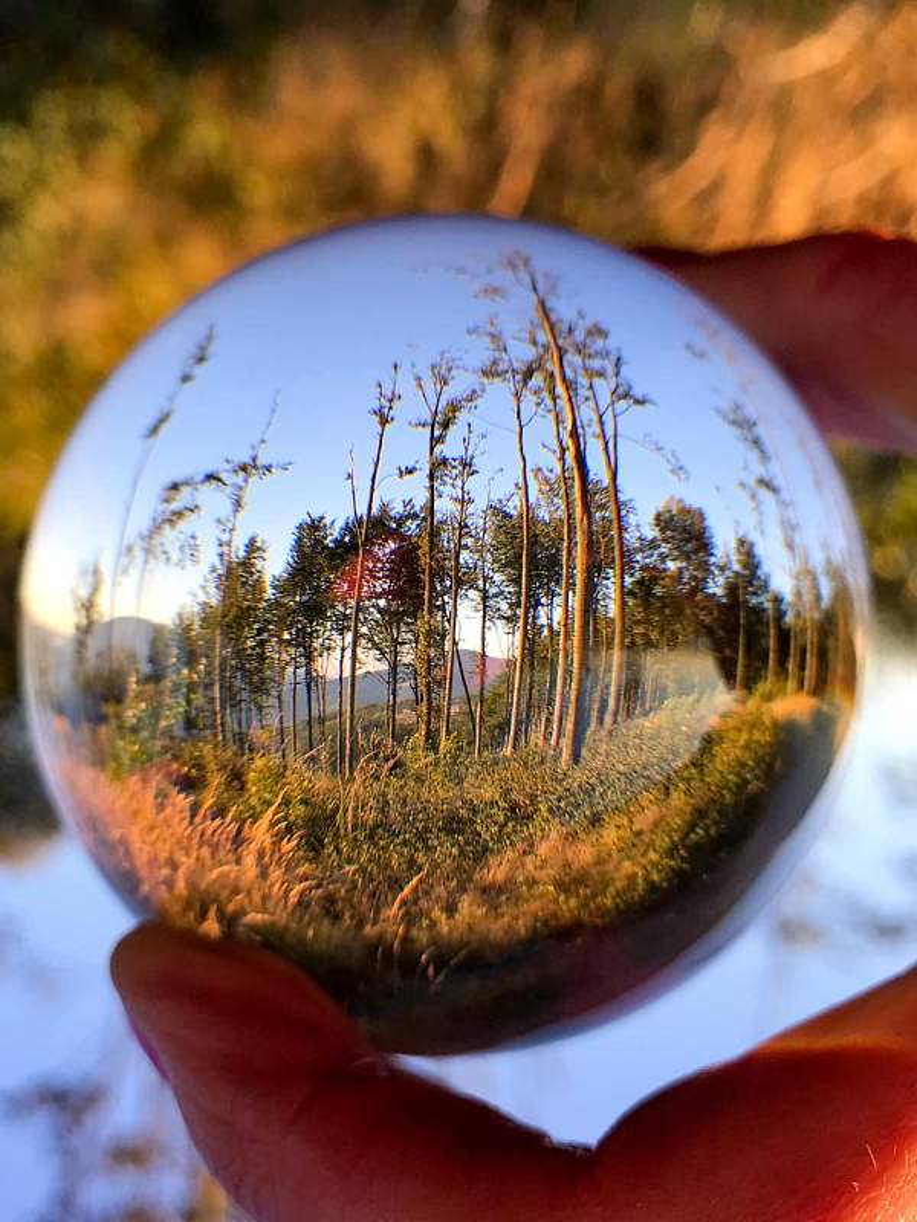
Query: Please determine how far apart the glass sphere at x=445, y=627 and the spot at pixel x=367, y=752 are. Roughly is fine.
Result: 1 cm
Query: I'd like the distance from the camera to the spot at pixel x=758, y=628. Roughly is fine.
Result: 13 cm
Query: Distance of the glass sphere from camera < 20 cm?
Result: yes
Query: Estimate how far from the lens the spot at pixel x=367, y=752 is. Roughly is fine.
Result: 13 cm
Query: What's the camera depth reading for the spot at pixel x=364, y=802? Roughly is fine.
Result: 13 cm
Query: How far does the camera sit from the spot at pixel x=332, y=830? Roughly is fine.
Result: 13 cm
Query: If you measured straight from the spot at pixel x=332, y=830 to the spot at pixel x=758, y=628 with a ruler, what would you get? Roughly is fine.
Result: 4 cm
